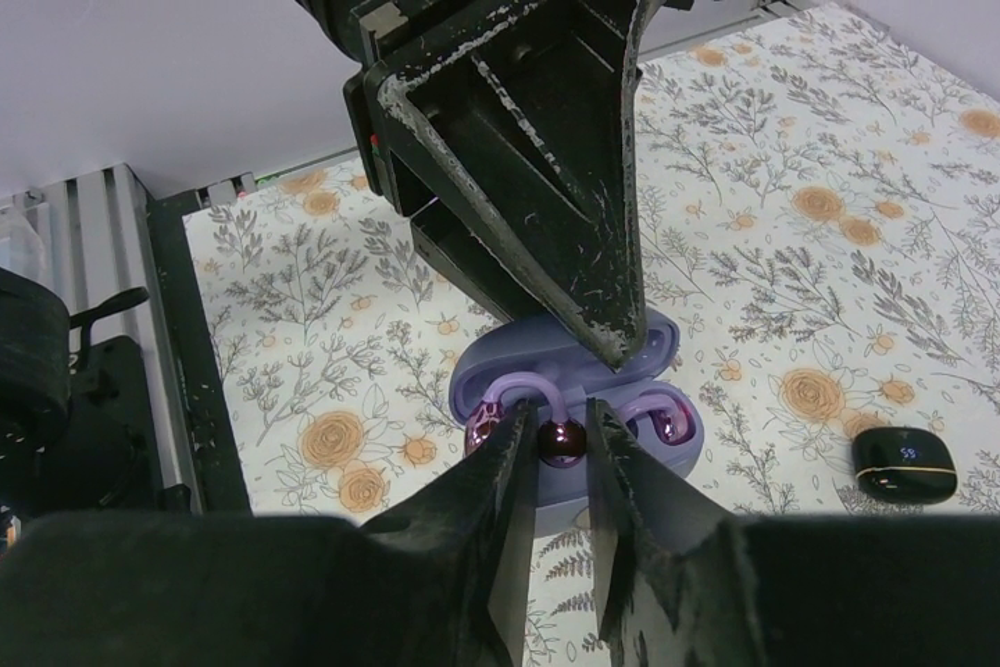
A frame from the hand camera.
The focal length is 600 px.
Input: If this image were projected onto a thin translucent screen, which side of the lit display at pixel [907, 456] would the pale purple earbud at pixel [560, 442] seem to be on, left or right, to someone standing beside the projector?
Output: Left.
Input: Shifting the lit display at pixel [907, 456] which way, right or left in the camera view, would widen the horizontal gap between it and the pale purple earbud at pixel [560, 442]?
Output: Right.
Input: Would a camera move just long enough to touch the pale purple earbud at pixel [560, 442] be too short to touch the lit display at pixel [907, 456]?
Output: Yes.
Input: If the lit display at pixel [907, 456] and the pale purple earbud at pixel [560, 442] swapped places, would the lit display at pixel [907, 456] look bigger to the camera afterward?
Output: Yes.
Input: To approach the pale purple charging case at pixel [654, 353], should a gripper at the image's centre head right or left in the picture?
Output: Right.
